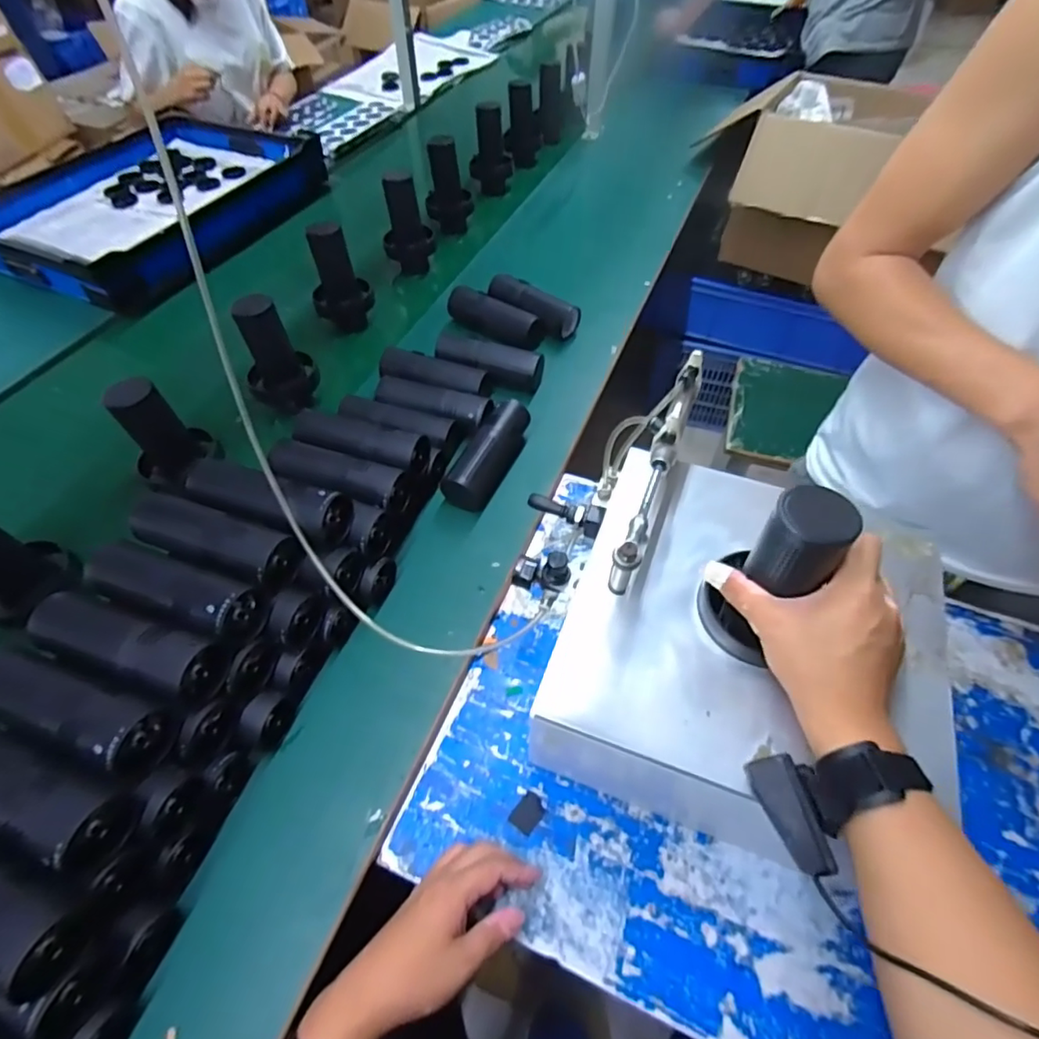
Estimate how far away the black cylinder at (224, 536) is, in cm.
54.0
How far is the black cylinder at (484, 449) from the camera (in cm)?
75.9
